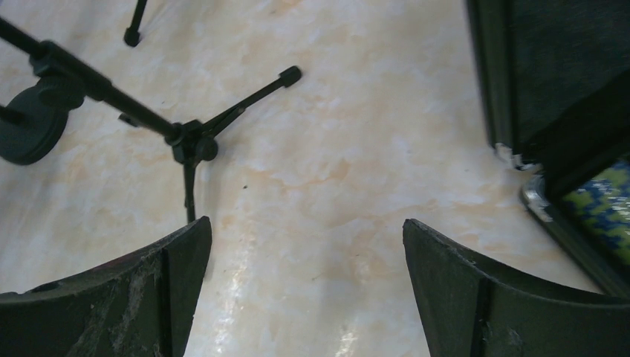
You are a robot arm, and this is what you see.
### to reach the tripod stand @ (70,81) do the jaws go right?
no

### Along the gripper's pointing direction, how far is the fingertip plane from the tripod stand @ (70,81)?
3.3 in along the approach axis.

